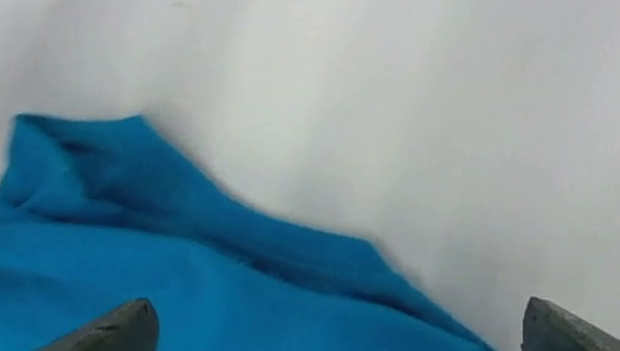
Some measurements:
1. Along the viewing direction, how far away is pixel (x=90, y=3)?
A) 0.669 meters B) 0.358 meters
B) 0.358 meters
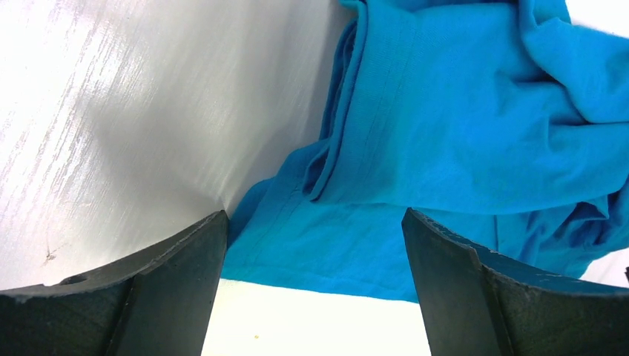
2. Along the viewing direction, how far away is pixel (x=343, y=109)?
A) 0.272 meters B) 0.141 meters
B) 0.141 meters
